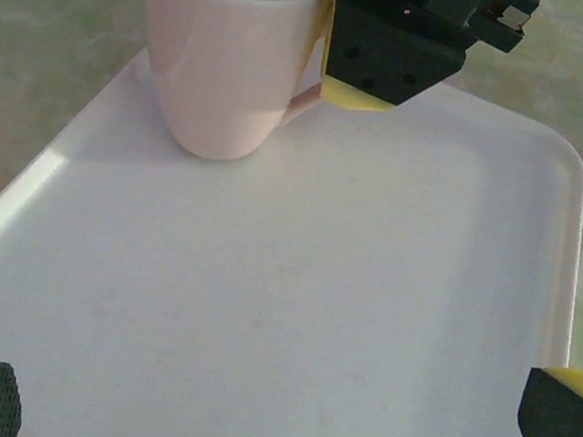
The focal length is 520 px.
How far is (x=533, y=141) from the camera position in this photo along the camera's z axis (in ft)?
1.08

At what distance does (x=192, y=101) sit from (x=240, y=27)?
0.05 m

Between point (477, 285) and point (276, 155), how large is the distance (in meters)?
0.13

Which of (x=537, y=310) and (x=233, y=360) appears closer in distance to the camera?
(x=233, y=360)

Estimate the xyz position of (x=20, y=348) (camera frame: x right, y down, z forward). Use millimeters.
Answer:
(-114, 55, 214)

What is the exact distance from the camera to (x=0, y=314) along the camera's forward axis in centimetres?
22.0

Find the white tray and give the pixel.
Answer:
(235,330)

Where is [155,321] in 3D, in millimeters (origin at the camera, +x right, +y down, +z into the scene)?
(-61, 46, 232)

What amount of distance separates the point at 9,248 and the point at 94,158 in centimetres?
6.4

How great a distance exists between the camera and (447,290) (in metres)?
0.27

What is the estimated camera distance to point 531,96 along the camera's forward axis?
1.202 ft

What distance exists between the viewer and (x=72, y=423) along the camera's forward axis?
0.20m

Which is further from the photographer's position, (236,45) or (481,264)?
(481,264)

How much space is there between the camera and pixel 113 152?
0.903 feet

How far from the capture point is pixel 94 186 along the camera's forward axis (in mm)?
263

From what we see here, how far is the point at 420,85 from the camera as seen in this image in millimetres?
225

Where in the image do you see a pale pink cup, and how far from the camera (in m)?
(228, 32), 0.201 m

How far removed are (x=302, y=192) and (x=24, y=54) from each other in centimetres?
19.2

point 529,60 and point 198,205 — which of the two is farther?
point 529,60
